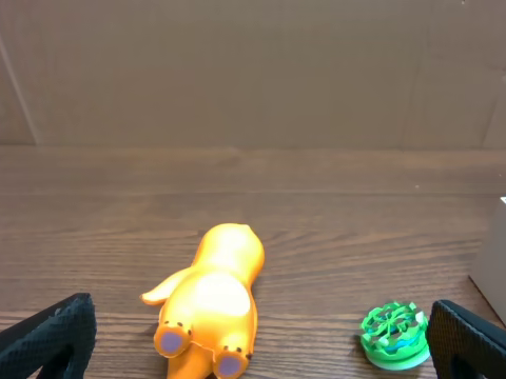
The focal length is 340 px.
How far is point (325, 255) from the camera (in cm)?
36.3
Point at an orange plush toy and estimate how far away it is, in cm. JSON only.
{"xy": [205, 336], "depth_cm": 20.9}
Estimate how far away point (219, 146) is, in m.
0.611
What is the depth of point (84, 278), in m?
0.331
